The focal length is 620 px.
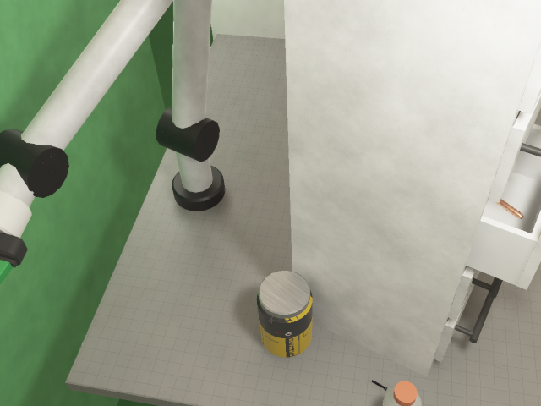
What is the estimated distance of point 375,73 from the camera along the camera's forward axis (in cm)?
59.4

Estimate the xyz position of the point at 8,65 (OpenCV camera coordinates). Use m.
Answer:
(-0.447, -0.235, 1.052)

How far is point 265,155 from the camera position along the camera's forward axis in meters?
1.278

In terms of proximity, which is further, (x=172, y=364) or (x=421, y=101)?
(x=172, y=364)

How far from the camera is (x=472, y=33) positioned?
0.513 m

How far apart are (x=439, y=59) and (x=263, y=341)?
0.575m

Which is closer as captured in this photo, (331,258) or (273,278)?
(331,258)

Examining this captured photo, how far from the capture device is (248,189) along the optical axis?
1216 millimetres

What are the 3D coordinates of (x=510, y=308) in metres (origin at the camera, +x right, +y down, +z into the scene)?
(0.396, 0.174, 1.018)

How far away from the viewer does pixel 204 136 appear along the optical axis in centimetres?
106.7

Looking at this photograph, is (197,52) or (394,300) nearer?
(394,300)

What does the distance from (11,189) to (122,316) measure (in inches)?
12.21

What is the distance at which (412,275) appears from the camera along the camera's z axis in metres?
0.787

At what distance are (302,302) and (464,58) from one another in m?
0.462

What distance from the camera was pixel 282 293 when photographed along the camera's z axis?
0.900 m

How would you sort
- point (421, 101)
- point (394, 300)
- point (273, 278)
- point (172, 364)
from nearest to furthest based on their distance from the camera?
point (421, 101) < point (394, 300) < point (273, 278) < point (172, 364)

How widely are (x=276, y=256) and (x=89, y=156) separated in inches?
21.39

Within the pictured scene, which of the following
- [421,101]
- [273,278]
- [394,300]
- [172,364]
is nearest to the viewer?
[421,101]

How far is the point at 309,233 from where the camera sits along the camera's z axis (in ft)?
2.758

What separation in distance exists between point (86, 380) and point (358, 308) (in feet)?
1.447

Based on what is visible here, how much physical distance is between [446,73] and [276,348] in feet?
1.793

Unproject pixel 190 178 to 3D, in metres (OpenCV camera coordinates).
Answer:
(-0.148, -0.046, 1.141)

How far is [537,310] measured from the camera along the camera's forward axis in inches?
39.86
